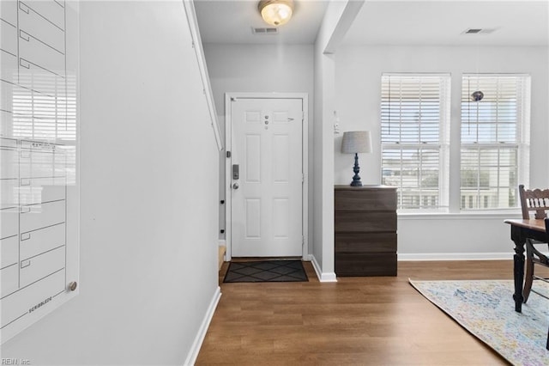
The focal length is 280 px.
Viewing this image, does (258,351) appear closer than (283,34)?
Yes

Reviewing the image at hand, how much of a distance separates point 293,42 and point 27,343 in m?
3.72

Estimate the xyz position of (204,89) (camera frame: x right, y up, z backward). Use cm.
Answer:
(-47, 63, -192)

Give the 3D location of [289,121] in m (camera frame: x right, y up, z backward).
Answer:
(0.19, 0.79, -3.67)

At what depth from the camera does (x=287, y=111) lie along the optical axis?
12.0ft

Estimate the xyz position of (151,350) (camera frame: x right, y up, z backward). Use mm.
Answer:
(-468, -635, -1082)

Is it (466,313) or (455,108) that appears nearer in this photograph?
(466,313)

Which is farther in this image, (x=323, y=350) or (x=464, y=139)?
(x=464, y=139)

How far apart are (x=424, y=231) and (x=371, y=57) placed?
7.66ft

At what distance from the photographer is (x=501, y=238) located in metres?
3.70

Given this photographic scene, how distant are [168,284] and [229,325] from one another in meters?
0.99

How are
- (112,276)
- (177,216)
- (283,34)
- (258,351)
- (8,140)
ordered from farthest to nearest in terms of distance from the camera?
(283,34) → (258,351) → (177,216) → (112,276) → (8,140)

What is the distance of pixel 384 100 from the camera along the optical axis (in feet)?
12.1

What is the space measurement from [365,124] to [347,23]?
1.49 meters

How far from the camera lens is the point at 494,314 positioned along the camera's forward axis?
87.3 inches

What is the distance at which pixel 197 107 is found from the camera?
5.78 ft

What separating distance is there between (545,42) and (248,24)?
12.3ft

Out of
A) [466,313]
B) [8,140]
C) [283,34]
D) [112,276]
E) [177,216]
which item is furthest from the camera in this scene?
[283,34]

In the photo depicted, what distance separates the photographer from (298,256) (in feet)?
12.2

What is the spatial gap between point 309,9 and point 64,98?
2.81 meters

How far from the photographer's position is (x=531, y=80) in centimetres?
370

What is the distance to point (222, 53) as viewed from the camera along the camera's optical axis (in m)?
3.63

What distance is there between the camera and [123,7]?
898 millimetres
